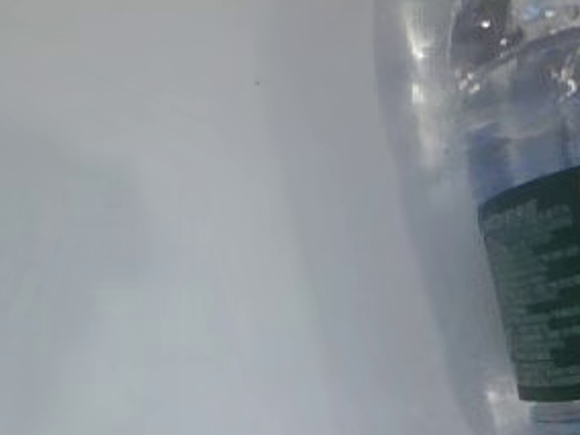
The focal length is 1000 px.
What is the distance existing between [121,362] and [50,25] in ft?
0.327

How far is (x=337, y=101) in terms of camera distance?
11.48 inches

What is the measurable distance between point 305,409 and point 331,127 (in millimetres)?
82

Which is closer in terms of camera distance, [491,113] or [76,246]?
[491,113]

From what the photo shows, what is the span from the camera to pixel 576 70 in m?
0.233

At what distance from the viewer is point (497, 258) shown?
0.249 m

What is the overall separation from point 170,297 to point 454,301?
8.2 cm

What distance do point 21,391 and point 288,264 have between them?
85 mm

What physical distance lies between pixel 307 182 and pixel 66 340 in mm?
83

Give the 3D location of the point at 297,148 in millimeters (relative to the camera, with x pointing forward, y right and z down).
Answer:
(291, 2, -20)

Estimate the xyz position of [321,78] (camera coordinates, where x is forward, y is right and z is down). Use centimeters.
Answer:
(29.2, 0.9, -4.0)

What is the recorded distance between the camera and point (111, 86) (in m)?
0.296

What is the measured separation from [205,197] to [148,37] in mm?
49

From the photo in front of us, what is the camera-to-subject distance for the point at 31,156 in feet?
0.971

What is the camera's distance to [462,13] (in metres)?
0.256

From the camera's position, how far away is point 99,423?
290 mm

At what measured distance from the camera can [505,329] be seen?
256 millimetres

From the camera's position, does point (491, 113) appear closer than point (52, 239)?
Yes

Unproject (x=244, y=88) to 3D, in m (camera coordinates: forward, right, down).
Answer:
(0.294, -0.013, -0.037)

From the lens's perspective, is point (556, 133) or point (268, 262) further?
point (268, 262)

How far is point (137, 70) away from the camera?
0.970 ft
